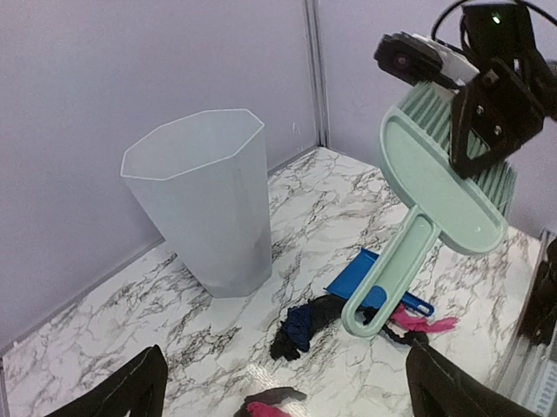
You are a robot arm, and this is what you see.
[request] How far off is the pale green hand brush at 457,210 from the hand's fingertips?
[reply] Around 14.3 centimetres.
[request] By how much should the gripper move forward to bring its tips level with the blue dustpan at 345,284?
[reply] Around 35.0 centimetres.
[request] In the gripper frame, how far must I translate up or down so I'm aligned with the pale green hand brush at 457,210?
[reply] Up: 2.0 centimetres.
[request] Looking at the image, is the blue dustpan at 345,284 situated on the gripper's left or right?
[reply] Right.
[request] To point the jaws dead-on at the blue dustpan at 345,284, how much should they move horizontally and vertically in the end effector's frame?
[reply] Right: 10.7 centimetres and down: 24.0 centimetres.
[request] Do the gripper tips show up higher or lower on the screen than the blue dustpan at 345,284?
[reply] Lower.
